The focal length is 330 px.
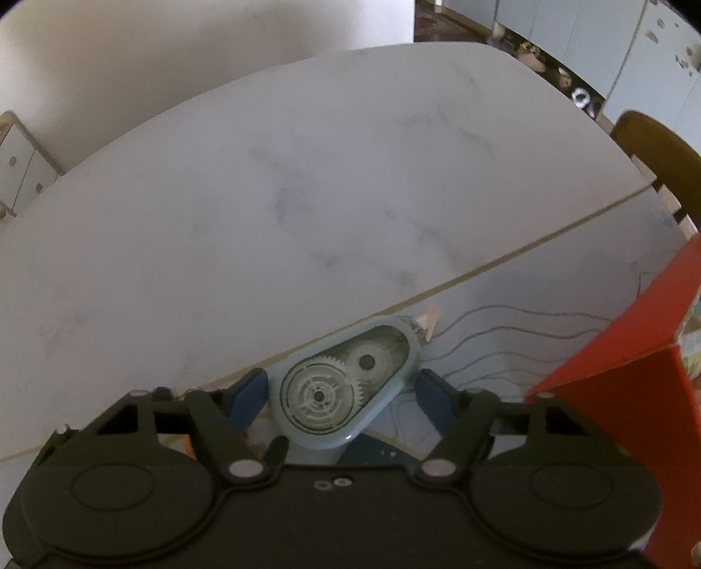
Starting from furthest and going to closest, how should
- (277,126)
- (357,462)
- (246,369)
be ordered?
(277,126), (246,369), (357,462)

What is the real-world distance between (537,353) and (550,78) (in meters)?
2.128

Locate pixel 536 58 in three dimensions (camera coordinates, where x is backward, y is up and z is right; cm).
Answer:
(-131.9, 147.0, 115.9)

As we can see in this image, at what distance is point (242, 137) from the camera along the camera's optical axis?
231 millimetres

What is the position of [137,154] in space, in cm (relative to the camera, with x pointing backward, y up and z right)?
(-24.0, 13.8, -19.6)

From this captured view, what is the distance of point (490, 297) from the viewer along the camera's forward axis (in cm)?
17.1

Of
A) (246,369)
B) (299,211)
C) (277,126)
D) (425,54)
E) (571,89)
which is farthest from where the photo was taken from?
(571,89)

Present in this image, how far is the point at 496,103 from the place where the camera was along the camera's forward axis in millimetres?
234

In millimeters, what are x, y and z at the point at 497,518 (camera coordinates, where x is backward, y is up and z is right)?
(-41, -36, 25)

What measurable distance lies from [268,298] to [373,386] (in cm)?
7.8

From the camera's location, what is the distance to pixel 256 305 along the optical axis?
0.589 feet

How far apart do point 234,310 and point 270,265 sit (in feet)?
0.111

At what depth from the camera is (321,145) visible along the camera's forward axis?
8.67 inches

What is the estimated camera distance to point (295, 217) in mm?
199

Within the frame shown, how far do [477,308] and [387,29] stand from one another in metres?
1.050

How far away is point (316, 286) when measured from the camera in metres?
0.181

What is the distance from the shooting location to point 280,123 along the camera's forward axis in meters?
0.233

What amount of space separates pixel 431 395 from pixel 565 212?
0.571 ft

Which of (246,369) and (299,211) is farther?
(299,211)

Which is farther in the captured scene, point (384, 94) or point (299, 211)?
point (384, 94)

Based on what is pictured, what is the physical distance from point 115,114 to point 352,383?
3.262 ft

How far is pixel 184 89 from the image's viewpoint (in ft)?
2.284

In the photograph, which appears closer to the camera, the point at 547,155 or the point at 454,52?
the point at 547,155
